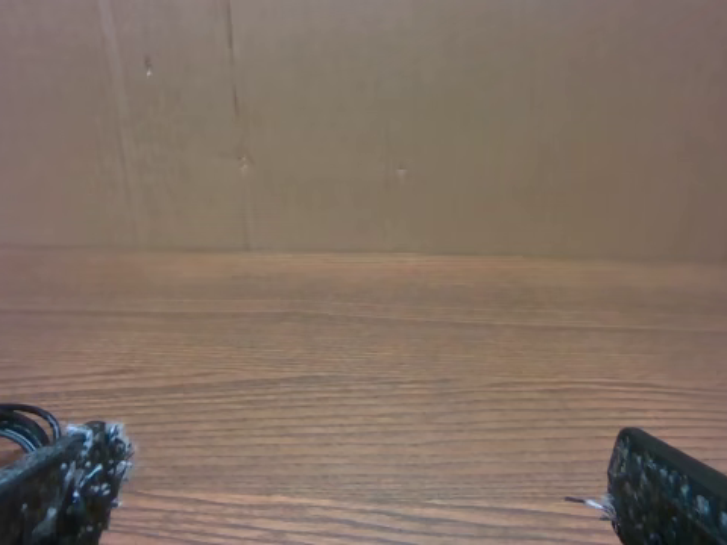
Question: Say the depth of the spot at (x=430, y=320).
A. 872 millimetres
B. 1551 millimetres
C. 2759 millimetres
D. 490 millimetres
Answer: D

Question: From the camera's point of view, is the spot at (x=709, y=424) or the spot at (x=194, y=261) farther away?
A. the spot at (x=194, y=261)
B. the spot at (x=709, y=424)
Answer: A

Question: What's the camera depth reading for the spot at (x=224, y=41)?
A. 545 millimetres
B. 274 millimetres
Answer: A

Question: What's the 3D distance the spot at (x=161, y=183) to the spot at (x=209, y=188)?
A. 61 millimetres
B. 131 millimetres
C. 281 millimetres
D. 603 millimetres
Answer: A

